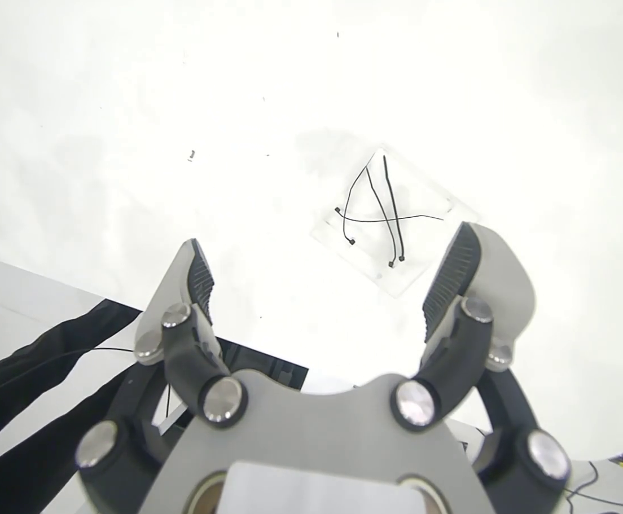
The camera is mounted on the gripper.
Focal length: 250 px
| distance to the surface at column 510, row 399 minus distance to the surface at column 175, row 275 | -2.8 centimetres |
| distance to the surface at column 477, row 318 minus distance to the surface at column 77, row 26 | -13.1 centimetres |
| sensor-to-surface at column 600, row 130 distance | 16.6 centimetres |
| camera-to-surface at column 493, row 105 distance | 17.3 centimetres |
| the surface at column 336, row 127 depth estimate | 20.2 centimetres |
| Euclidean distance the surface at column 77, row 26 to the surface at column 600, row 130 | 44.1 centimetres |
